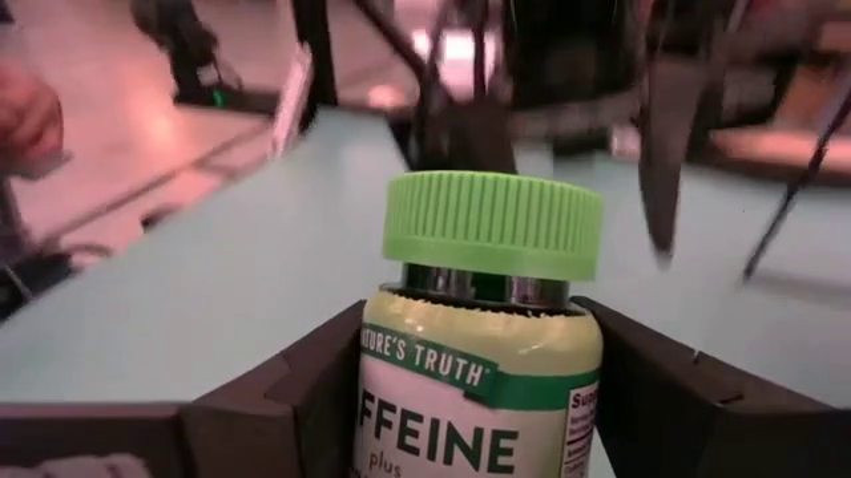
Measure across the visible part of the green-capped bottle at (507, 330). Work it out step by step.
Actual span ≈ 4.4 cm
Opposite edges: (364, 321), (601, 336)
Span in pixels = sqrt((601 - 364)^2 + (336 - 321)^2) = 237 px
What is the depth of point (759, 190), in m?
0.443
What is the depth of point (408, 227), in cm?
8.1
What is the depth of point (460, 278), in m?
0.075
